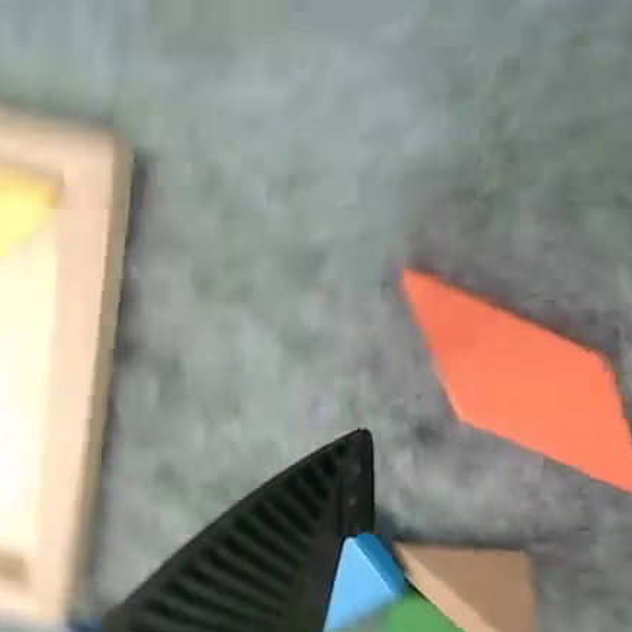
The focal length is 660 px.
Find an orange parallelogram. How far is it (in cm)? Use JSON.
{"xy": [528, 381], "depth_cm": 15.1}
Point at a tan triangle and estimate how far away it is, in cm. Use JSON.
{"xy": [484, 596], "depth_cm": 15.8}
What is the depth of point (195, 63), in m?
0.14
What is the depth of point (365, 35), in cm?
13.3
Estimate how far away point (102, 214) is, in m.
0.14
